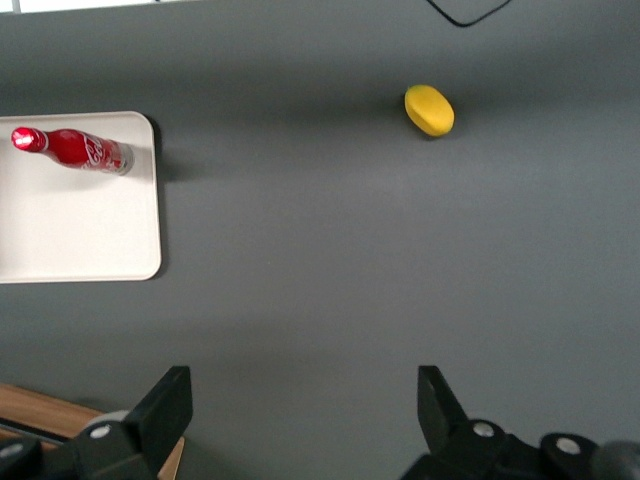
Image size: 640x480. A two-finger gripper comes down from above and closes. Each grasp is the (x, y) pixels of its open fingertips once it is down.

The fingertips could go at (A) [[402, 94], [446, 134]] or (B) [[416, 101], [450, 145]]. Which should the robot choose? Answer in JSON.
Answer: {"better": "A", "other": "finger_hits_object"}

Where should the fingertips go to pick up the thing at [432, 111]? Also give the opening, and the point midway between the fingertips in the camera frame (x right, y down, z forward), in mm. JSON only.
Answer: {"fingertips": [[406, 131], [450, 99]], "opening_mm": 81, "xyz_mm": [156, -188, 578]}

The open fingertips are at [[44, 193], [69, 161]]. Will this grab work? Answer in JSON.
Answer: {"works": false, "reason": "misses"}

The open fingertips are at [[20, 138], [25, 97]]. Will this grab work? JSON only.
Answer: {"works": false, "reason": "slips"}

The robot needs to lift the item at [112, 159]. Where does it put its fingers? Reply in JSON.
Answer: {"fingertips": [[47, 165], [54, 125]]}

